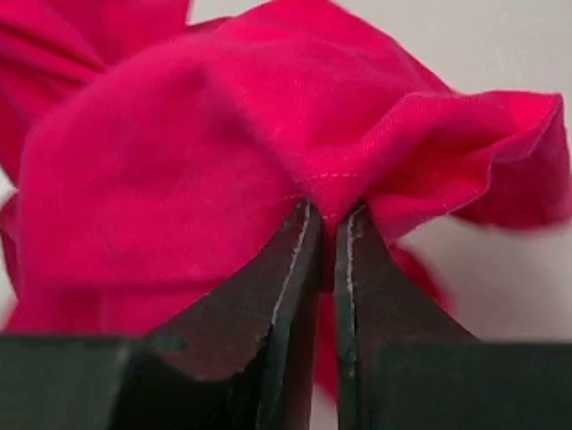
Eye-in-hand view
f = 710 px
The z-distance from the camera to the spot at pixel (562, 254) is 373 mm.
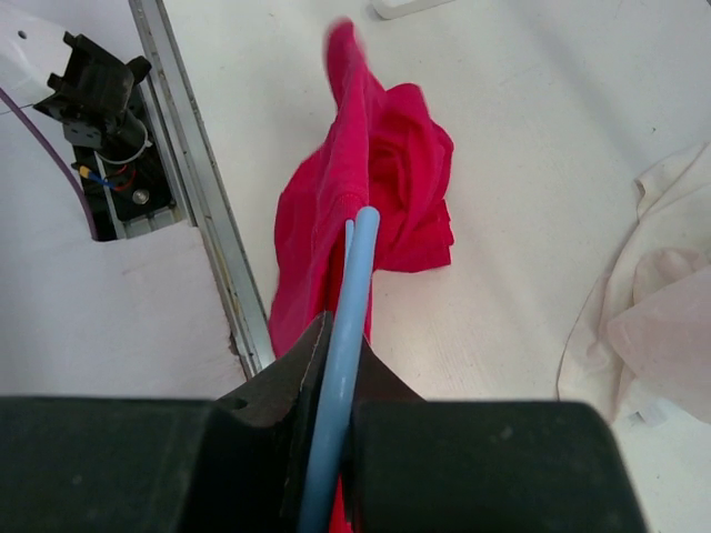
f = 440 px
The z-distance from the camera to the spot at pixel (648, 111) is 550 mm.
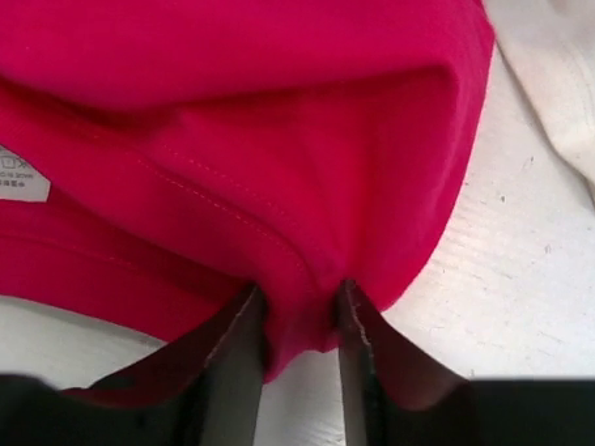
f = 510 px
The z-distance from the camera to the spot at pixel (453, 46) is 147 mm.
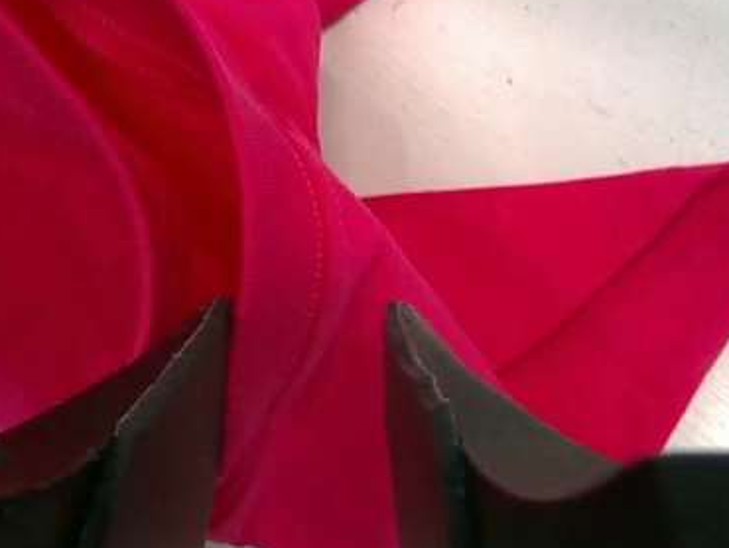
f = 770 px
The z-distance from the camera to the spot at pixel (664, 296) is 268 mm.
